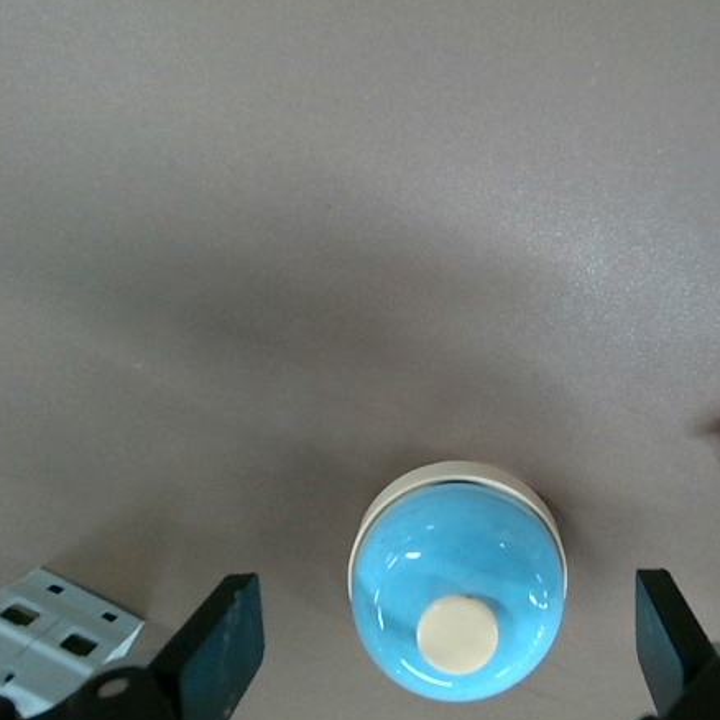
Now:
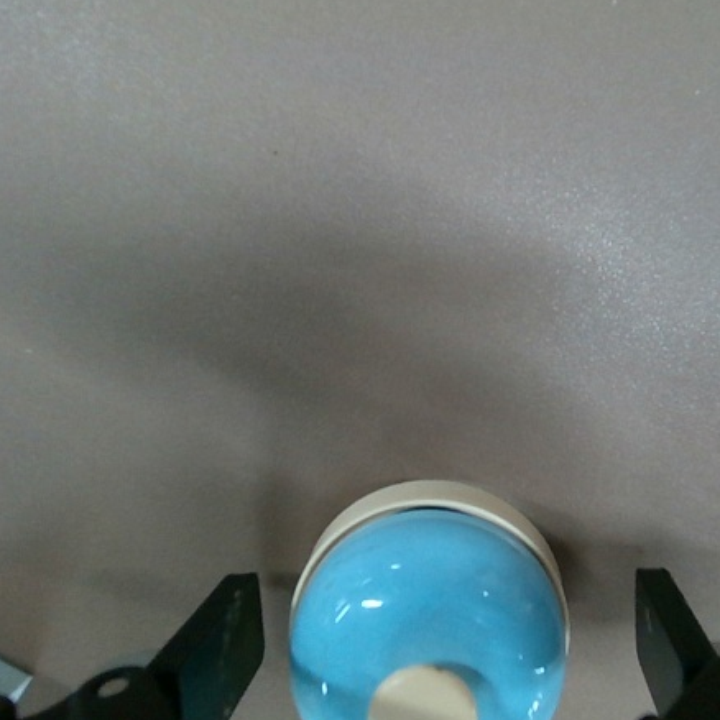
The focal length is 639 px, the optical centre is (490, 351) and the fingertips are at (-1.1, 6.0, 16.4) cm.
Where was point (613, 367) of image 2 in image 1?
[598, 368]
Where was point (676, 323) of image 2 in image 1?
[647, 332]
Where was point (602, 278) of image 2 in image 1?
[587, 299]
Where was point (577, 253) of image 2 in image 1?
[568, 280]
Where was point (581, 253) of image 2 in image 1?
[570, 280]
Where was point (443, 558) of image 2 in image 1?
[467, 519]
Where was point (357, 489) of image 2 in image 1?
[398, 467]
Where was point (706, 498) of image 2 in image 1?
[674, 472]
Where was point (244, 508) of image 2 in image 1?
[309, 484]
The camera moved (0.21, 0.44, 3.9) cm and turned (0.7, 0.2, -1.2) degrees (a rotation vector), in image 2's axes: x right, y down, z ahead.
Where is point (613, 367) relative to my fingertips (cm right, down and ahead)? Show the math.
Same point in image 1: (598, 368)
Lens distortion: small
Without the rotation = (598, 368) rotated by (-0.7, -0.2, 1.2) degrees = (595, 378)
Parallax in x = 595 - 613 = -18 px
Pixels from centre = 595 - 490 = 105 px
Depth = (focal length · move right - pixels from centre · move ahead) / parallax = (639 · 0.21 - 105 · 3.9) / (-18) = (134.19 - 409.5) / (-18) = -275.31 / (-18) = 15.3 cm
Right of the camera = (x - centre x) · depth / focal length = (613 - 490) · 15.3 / 639 = 2.9 cm
Down from the camera = (y - centre y) · depth / focal length = (367 - 351) · 15.3 / 639 = 0.4 cm
Offset = (right, down, depth) - fingertips = (2.9, 0.4, 15.3) - (-1.1, 6.0, 16.4) = (4.0, -5.6, -1.1) cm
If I closed now, would that point be between the fingertips? no
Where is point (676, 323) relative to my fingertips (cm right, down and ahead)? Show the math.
Same point in image 1: (647, 332)
Lens distortion: small
Without the rotation = (647, 332) rotated by (-0.7, -0.2, 1.2) degrees = (645, 343)
Parallax in x = 645 - 676 = -31 px
Pixels from centre = 645 - 490 = 155 px
Depth = (focal length · move right - pixels from centre · move ahead) / parallax = (639 · 0.21 - 155 · 3.9) / (-31) = (134.19 - 604.5) / (-31) = -470.31 / (-31) = 15.2 cm
Right of the camera = (x - centre x) · depth / focal length = (676 - 490) · 15.2 / 639 = 4.4 cm
Down from the camera = (y - centre y) · depth / focal length = (323 - 351) · 15.2 / 639 = -0.7 cm
Offset = (right, down, depth) - fingertips = (4.4, -0.7, 15.2) - (-1.1, 6.0, 16.4) = (5.5, -6.7, -1.2) cm
If I closed now, would that point be between the fingertips? no
